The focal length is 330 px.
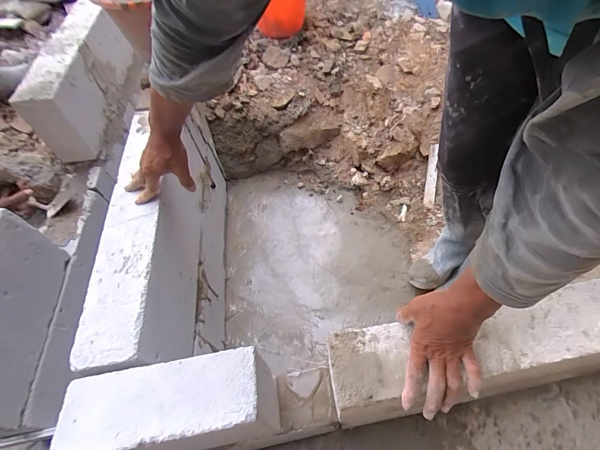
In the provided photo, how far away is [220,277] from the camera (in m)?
0.914

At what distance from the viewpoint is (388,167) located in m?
1.037

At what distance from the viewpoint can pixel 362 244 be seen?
0.996 metres

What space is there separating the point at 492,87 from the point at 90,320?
0.708 meters

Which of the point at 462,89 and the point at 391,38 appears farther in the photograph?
the point at 391,38

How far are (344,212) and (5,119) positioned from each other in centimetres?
103.6

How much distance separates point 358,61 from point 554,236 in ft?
3.135

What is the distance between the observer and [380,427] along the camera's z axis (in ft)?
2.378

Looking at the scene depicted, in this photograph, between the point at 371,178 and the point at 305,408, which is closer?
the point at 305,408

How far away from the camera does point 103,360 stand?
0.486 metres

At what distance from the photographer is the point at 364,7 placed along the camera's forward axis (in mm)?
1158

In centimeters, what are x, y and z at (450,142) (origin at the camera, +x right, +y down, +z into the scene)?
(27.7, -15.1, 58.9)

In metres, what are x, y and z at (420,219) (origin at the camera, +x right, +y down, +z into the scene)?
(0.384, -0.016, 1.022)

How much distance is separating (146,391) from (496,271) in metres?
0.463

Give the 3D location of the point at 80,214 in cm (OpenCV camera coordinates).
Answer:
(-55.3, -2.5, 89.9)

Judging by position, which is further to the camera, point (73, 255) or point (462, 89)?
point (73, 255)

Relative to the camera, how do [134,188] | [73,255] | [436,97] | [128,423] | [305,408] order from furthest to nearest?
[436,97]
[73,255]
[134,188]
[305,408]
[128,423]

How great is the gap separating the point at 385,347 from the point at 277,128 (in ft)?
2.624

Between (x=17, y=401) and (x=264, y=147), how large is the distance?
2.767 feet

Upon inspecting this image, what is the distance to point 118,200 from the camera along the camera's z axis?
2.145 ft

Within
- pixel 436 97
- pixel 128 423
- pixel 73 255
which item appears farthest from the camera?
pixel 436 97

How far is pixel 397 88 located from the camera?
1.031 metres

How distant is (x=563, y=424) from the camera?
0.674 m
